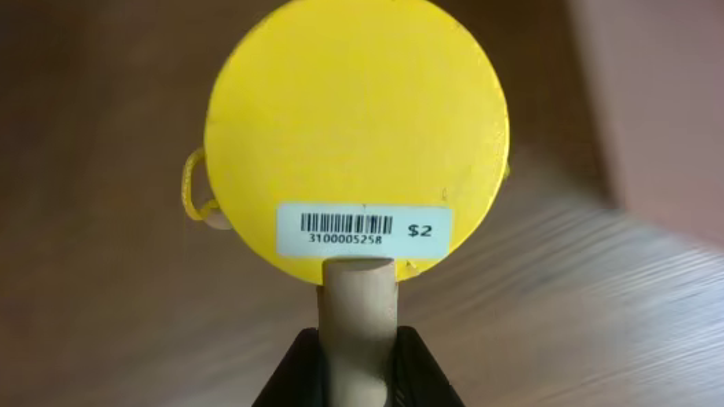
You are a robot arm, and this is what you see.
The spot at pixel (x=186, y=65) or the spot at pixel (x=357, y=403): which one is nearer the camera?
the spot at pixel (x=357, y=403)
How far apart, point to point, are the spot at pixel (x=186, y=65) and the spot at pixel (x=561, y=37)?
7.1 inches
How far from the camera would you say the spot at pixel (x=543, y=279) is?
9.1 inches
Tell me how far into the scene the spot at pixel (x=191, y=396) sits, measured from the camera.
9.5 inches
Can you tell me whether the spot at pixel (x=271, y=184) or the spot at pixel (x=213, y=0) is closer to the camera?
the spot at pixel (x=271, y=184)
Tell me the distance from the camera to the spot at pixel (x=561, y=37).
8.2 inches
